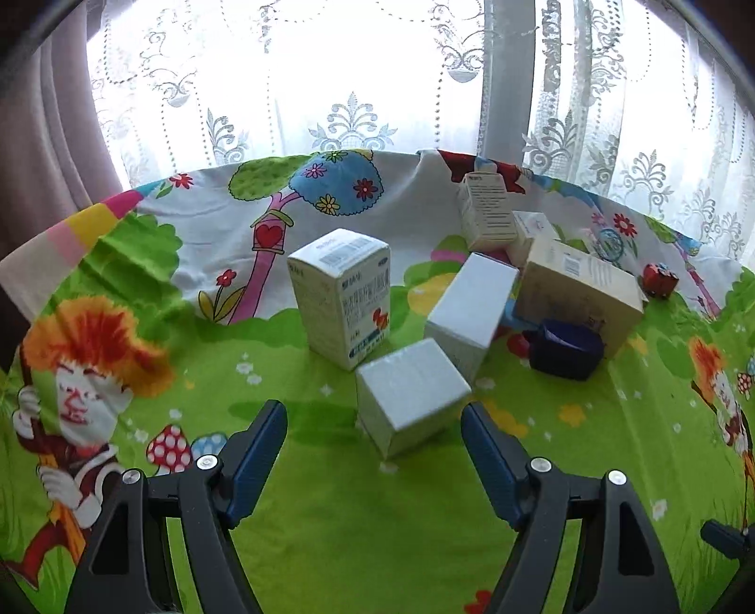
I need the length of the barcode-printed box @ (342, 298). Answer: ~3.2 in.
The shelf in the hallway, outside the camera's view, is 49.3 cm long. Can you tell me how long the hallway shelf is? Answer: 49.3 cm
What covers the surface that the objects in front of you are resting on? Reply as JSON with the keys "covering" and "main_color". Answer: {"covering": "cartoon-printed fabric", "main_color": "green"}
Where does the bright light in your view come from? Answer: The window behind the curtains
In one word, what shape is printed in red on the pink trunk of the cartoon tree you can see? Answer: Heart
